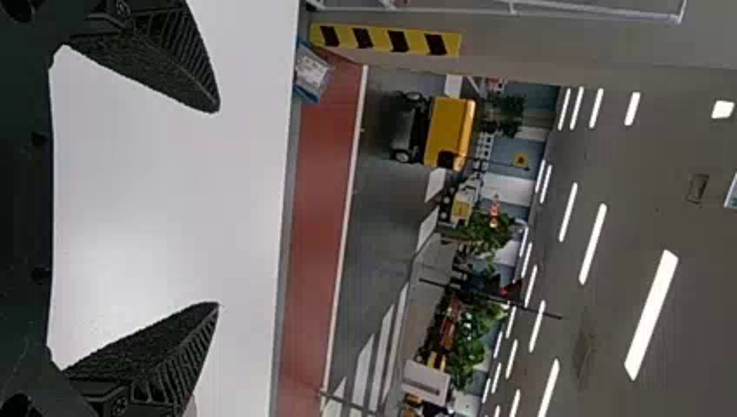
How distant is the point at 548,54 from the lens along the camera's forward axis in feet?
5.420

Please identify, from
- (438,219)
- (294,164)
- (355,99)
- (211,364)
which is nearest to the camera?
(211,364)

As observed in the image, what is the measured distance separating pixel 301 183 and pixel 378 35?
0.998 meters

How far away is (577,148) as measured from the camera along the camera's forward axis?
8625mm

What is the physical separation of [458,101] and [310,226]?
2146 millimetres

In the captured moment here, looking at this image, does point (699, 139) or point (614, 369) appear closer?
point (699, 139)

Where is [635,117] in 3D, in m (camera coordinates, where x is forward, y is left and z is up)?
(5.167, -3.695, 1.244)

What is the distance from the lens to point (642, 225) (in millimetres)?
4152

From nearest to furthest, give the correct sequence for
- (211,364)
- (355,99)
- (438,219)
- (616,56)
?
(211,364), (616,56), (355,99), (438,219)

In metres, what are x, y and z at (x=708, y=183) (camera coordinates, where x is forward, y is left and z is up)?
(3.043, -2.774, 0.193)

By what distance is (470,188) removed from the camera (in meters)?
9.428

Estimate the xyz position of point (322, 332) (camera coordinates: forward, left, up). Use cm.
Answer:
(329.4, 40.5, -110.3)

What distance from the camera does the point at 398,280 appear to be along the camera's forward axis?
5.910 metres

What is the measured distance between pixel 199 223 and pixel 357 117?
2.764m

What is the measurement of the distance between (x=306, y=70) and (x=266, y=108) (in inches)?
60.52

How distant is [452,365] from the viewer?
10.439 meters

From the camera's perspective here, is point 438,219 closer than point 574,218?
No

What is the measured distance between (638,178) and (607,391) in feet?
8.305

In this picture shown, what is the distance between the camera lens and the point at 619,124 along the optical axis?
19.178 feet

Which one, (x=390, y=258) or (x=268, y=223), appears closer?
(x=268, y=223)

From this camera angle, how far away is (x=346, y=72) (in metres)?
2.710

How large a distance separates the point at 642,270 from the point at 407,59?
3466mm

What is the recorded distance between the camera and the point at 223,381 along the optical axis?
1.652ft
